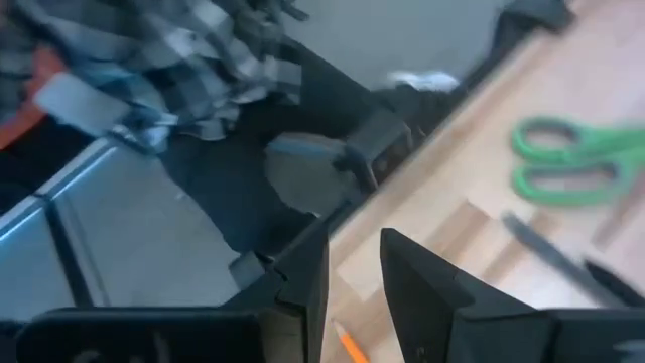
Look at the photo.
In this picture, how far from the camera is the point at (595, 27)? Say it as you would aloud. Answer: Twenty-nine centimetres.
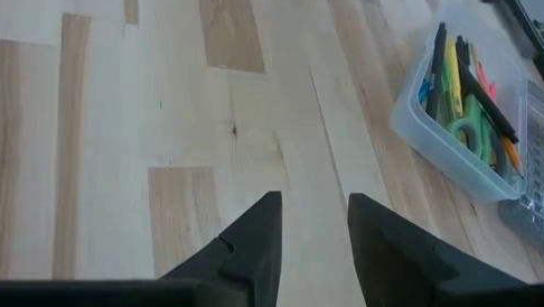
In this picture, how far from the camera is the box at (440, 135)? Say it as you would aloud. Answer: Twenty-nine centimetres.
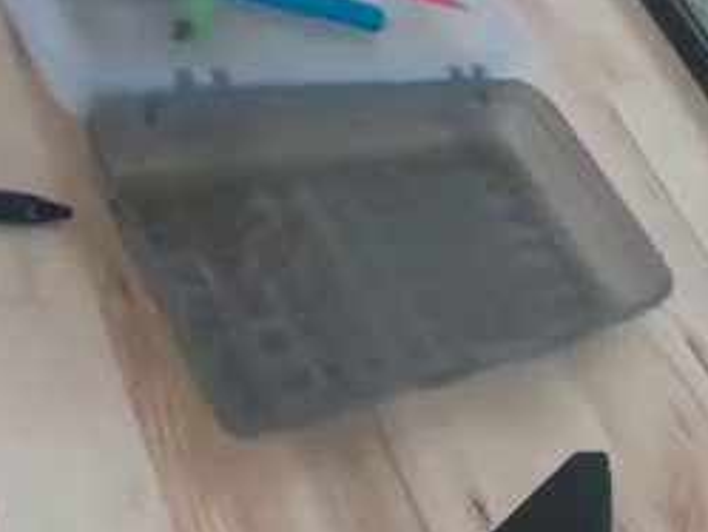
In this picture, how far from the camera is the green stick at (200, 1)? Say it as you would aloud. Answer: Forty-four centimetres.
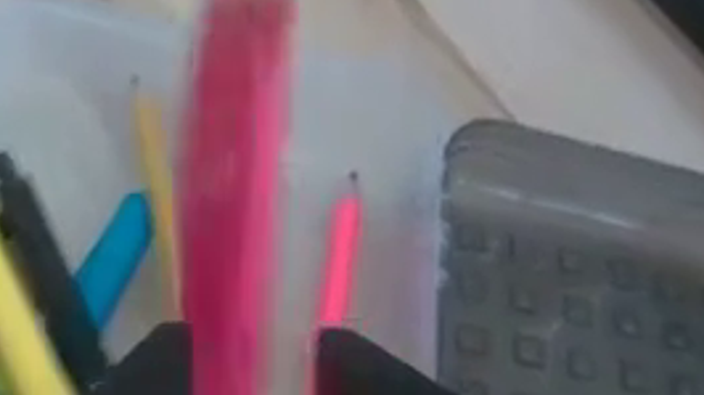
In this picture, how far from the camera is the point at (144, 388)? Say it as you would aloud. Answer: Eight centimetres.
